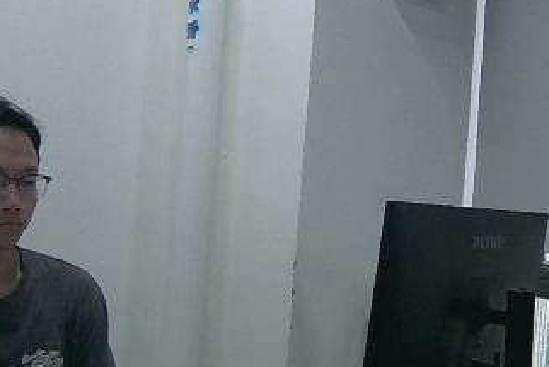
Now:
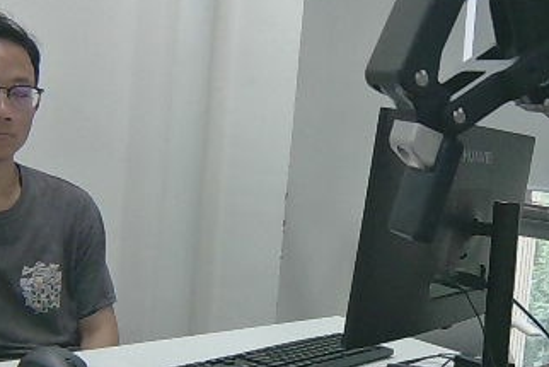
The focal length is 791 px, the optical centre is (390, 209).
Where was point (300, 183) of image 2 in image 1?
[309, 252]
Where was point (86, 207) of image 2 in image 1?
[88, 290]
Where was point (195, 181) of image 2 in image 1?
[202, 250]
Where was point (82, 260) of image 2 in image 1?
[84, 345]
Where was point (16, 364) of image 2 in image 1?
out of view
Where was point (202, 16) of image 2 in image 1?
[208, 84]
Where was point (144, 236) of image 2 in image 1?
[150, 306]
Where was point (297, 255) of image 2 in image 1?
[306, 325]
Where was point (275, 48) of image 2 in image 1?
[281, 116]
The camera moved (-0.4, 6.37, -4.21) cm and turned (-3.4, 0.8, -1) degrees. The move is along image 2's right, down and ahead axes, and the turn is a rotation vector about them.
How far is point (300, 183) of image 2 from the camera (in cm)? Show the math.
In image 1: (309, 252)
Lens distortion: small
Without the rotation = (309, 252) rotated by (3.4, -0.8, 1) degrees = (298, 204)
Shift in y = 204 - 183 = 21 px
Pixels from centre = 204 - 209 = -5 px
Depth = (focal length * move down - pixels from centre * move ahead) / shift = (791 * 6.37 - (-5) * (-4.21)) / 21 = (5038.67 - 21.05) / 21 = 5017.62 / 21 = 238.9 cm
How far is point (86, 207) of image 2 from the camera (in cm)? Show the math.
In image 1: (88, 290)
Lens distortion: small
Without the rotation = (88, 290) rotated by (3.4, -0.8, 1) degrees = (76, 238)
Shift in y = 238 - 207 = 31 px
Pixels from centre = 238 - 209 = 29 px
Depth = (focal length * move down - pixels from centre * move ahead) / shift = (791 * 6.37 - 29 * (-4.21)) / 31 = (5038.67 - (-122.09)) / 31 = 5160.76 / 31 = 166.5 cm
